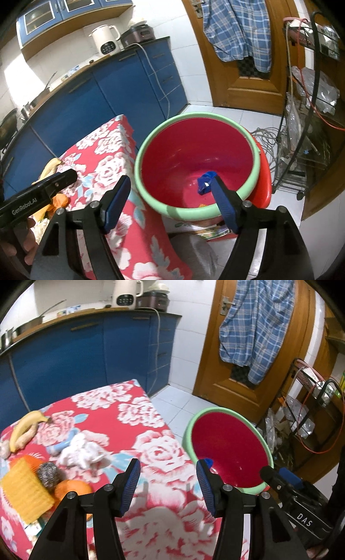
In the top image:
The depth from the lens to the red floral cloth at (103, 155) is 30.3 centimeters.
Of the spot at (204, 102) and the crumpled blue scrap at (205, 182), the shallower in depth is the crumpled blue scrap at (205, 182).
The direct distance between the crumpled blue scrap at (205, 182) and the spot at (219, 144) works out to 14.9 centimeters.
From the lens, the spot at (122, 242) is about 13.7 centimeters away.
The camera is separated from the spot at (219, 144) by 34.2 centimeters.
